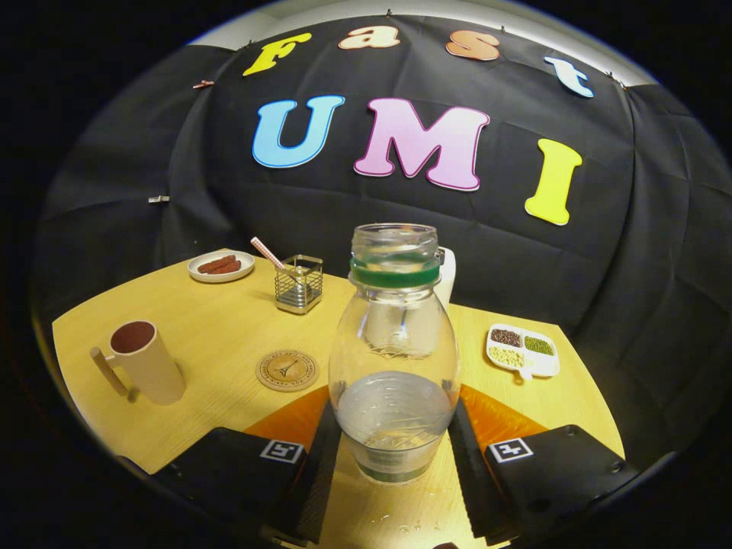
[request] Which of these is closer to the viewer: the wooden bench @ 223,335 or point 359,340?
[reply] point 359,340
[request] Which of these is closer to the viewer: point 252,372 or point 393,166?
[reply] point 252,372
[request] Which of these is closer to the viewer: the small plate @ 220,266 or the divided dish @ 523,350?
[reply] the divided dish
